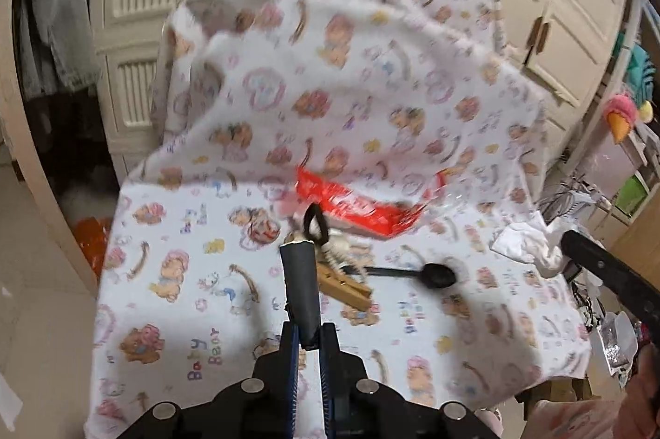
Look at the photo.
If you set aside whichever of the dark grey cylinder at (x=301, y=286) and the red wrapper at (x=353, y=207) is farther from the camera, is the red wrapper at (x=353, y=207) what remains?
Answer: no
If you stood beside the camera facing the same way as the lens, which side is the bear-print cloth at (x=194, y=290) on, right or left?
Answer: left
A point one quarter of the way from the black spoon at (x=422, y=274) toward the dark grey cylinder at (x=301, y=286) lies on which side of the black spoon at (x=422, y=274), left or right?
Answer: left
If a photographer sorted just the dark grey cylinder at (x=301, y=286) and the red wrapper at (x=353, y=207) into near and far layers, would the red wrapper at (x=353, y=207) go in the background or the foreground?
Answer: the background
